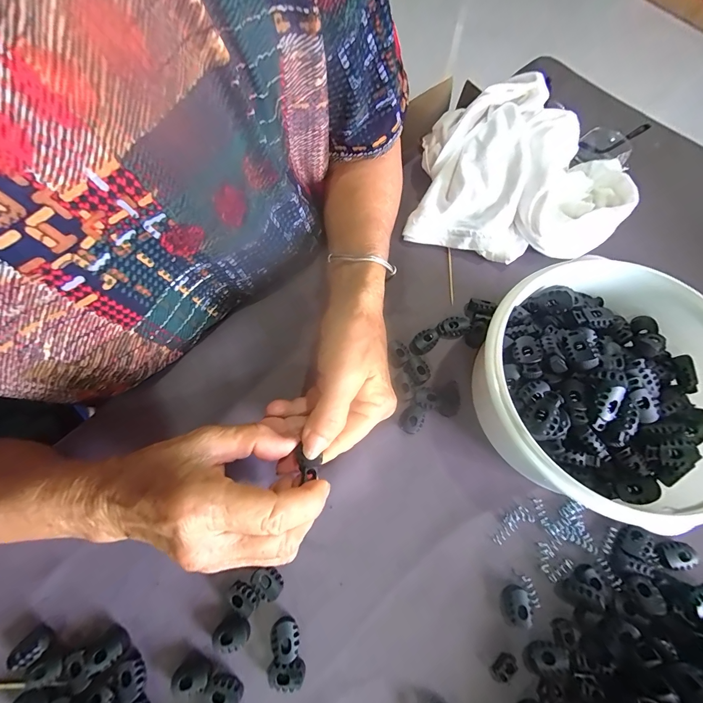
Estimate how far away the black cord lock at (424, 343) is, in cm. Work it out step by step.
Endpoints: (409, 350), (438, 334)
Actual size ≈ 2.8 cm
Apparent size = √((438 - 409)² + (350 - 334)²) = 33 px
Focal length ≈ 330 px
Distance = focal length · actual size / apparent size = 330 · 2.8 / 33 = 28.0 cm
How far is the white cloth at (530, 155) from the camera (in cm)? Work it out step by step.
Endpoints: (418, 204), (639, 202)
Actual size ≈ 20.3 cm
Apparent size = √((639 - 418)² + (204 - 202)²) = 221 px
Distance = focal length · actual size / apparent size = 330 · 20.3 / 221 = 30.3 cm
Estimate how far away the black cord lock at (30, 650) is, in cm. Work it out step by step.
Endpoints: (8, 670), (52, 629)
Actual size ≈ 3.8 cm
Apparent size = √((52 - 8)² + (670 - 629)²) = 60 px
Distance = focal length · actual size / apparent size = 330 · 3.8 / 60 = 20.9 cm
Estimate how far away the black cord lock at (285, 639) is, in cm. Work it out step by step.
Endpoints: (284, 615), (284, 665)
Actual size ≈ 3.2 cm
Apparent size = 665 - 615 = 50 px
Distance = focal length · actual size / apparent size = 330 · 3.2 / 50 = 21.1 cm
